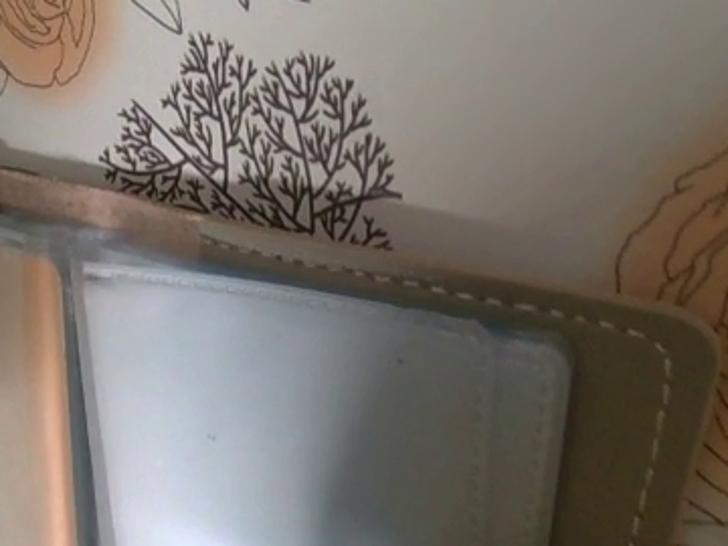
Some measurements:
What is the direct line distance between the light blue card near (298, 451) and the point at (722, 136)?
Answer:
5.6 centimeters
What's the distance to the point at (35, 544) from the camera position?
Answer:
12.2 centimeters
What's the z-distance of the light blue card near (298, 451) from the camera?
Answer:
9.4 centimeters
